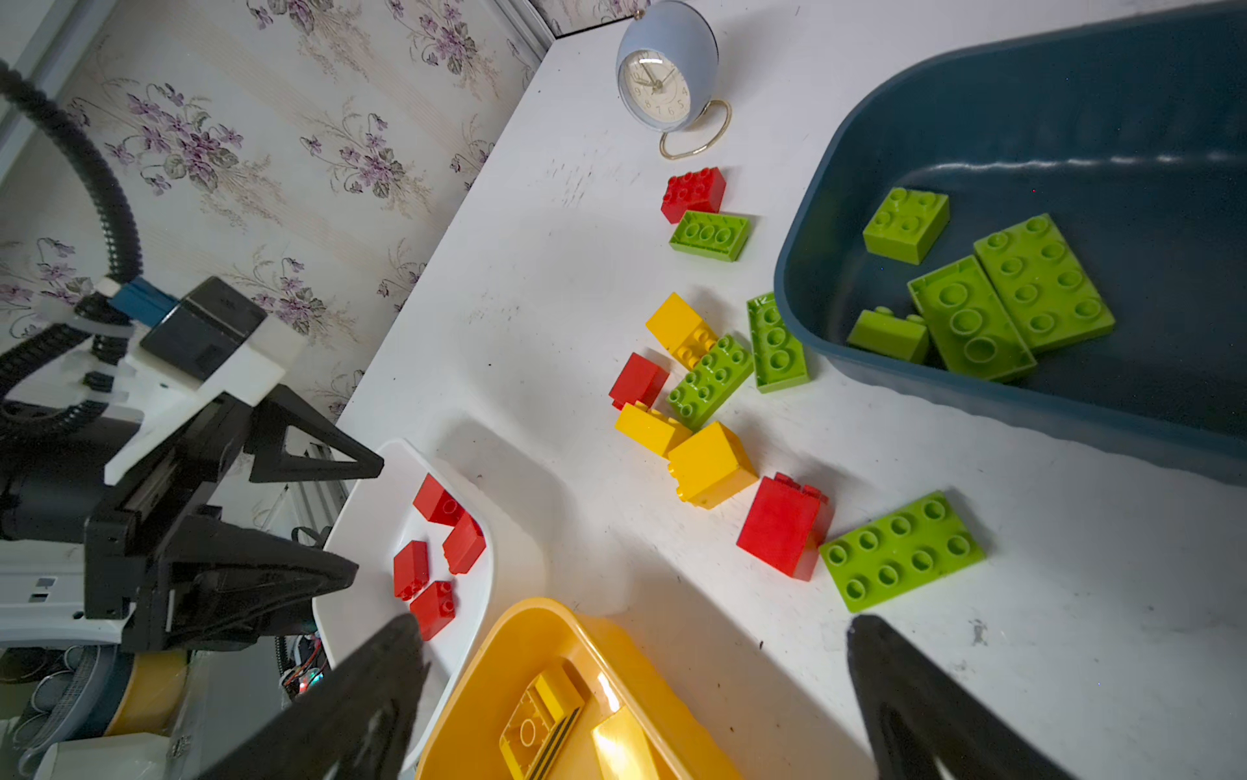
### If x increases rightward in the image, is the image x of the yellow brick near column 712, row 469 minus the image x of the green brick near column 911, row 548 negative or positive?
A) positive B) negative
B

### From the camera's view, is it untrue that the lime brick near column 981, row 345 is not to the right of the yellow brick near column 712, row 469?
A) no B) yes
B

